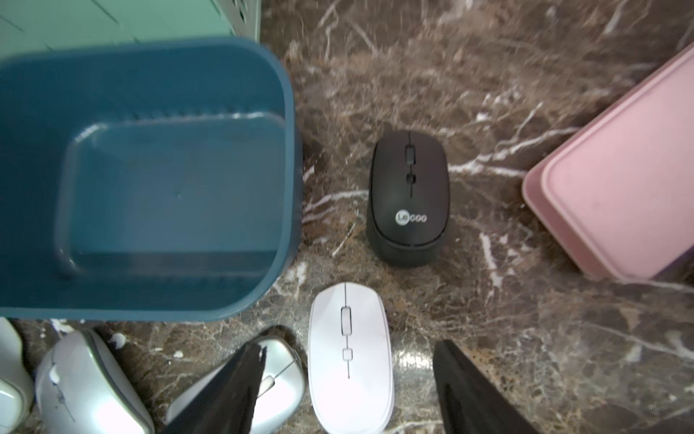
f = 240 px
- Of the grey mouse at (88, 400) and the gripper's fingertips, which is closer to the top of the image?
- the gripper's fingertips
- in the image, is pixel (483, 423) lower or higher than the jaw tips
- lower
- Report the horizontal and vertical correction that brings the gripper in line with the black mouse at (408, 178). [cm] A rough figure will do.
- 4 cm right, then 3 cm up
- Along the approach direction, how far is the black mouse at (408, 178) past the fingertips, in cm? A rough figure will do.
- about 10 cm
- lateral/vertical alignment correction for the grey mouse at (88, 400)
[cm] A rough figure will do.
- 19 cm left, then 11 cm down
